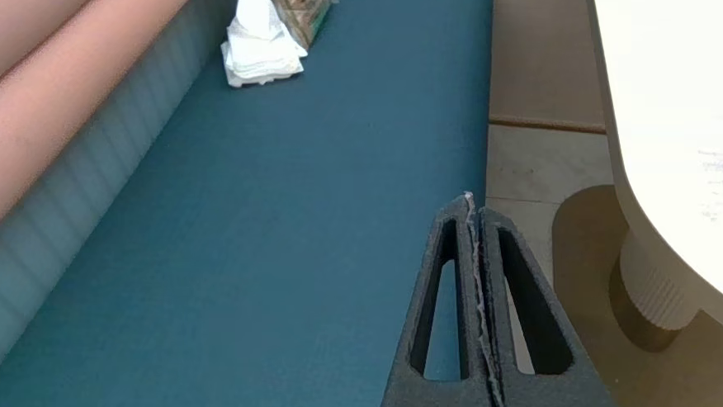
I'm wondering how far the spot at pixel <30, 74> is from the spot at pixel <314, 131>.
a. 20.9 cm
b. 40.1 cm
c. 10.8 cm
b.

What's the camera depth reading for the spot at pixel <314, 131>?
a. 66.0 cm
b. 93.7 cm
b.

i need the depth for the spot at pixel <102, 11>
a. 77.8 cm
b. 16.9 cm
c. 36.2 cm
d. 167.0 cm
a.

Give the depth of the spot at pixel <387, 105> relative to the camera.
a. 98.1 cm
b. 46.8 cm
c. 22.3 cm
a.

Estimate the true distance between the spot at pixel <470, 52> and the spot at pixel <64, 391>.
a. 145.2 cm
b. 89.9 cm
b.

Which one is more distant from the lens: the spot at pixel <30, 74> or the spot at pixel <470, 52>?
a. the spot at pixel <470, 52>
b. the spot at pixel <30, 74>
a.

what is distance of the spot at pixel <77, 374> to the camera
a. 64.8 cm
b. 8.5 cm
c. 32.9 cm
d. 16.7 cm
a.

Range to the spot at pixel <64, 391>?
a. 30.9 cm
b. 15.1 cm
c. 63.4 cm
c.

